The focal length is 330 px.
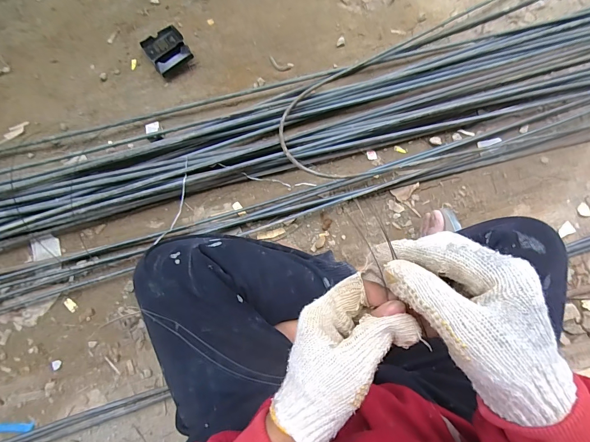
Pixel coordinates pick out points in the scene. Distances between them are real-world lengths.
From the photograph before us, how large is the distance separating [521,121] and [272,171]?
0.545 metres

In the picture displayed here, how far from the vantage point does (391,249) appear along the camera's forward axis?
0.228 m

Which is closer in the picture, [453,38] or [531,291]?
[531,291]

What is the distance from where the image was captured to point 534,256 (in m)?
0.406

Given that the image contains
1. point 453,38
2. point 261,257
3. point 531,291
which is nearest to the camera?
point 531,291

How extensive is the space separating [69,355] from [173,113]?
52.7 centimetres

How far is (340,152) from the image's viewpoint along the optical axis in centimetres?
69.2

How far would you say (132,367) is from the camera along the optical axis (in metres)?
0.606

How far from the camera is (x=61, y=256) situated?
2.183ft

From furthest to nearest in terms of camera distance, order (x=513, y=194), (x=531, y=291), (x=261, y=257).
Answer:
(x=513, y=194), (x=261, y=257), (x=531, y=291)

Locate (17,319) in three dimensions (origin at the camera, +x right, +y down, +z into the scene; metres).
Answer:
(-0.529, 0.187, 0.623)

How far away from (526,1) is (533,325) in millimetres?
925

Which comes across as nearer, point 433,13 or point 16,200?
point 16,200

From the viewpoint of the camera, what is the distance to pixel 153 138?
723mm

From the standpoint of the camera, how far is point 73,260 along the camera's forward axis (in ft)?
2.173

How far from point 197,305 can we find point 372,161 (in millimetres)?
465

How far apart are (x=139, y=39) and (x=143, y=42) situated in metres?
0.031

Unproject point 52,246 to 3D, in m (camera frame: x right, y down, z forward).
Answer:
(-0.494, 0.052, 0.666)

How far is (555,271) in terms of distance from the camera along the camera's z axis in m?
0.413

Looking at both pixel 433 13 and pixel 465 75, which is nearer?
pixel 465 75

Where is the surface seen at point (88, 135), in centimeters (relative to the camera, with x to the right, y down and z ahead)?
(-46.7, -19.4, 74.3)

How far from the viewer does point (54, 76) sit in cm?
77.0

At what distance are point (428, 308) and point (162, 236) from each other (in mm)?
570
